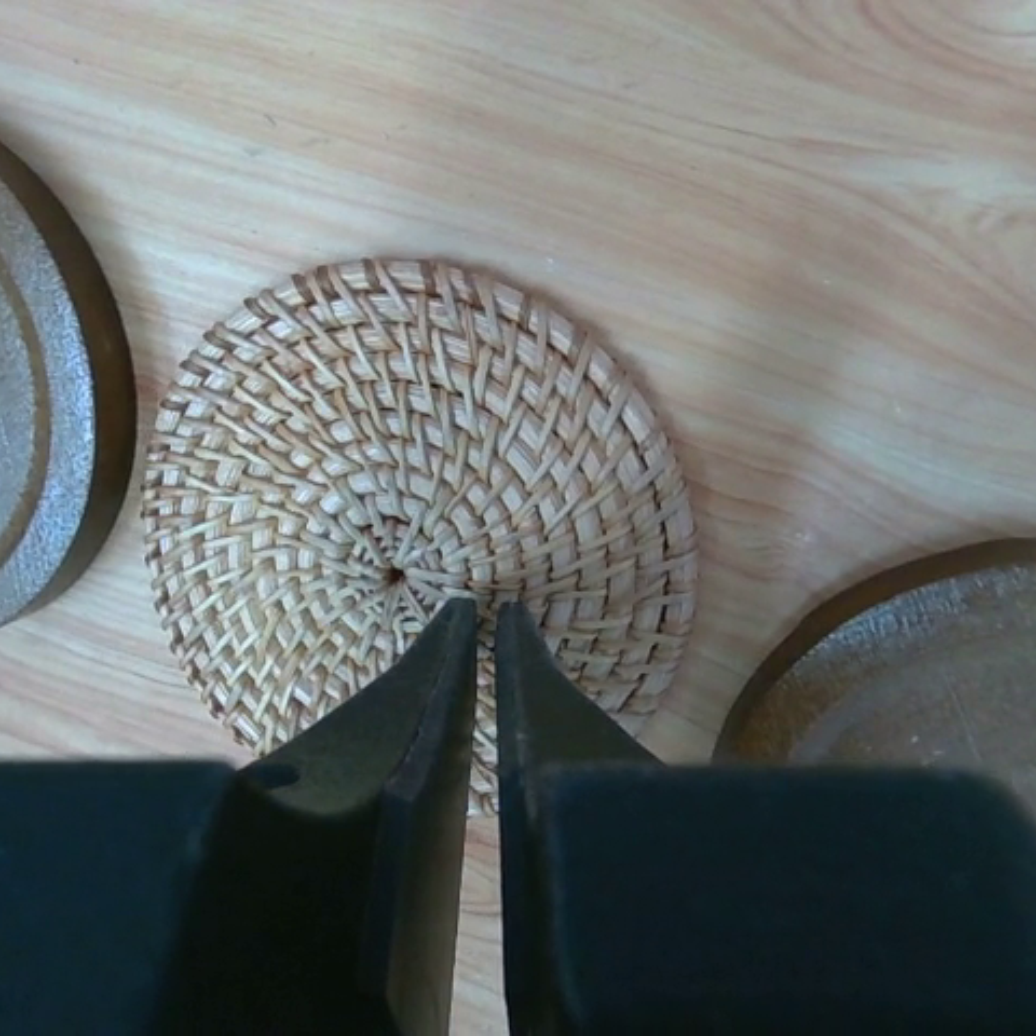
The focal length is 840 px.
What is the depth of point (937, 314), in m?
0.131
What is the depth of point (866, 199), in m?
0.129
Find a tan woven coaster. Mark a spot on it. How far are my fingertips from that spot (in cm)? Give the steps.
Where the fingertips would meet: at (486, 623), depth ≈ 14.9 cm
Tan woven coaster: at (396, 441), depth ≈ 14.8 cm
Forward = object depth − fingertip depth = 14.8 − 14.9 = -0.1 cm
Right of the fingertips ≈ -1.6 cm
Down from the fingertips ≈ -3.2 cm
Straight-line distance = √(forward² + right² + down²) = √((-0.1)² + (-1.6)² + (-3.2)²) = 3.6 cm
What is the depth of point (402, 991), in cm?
7.1
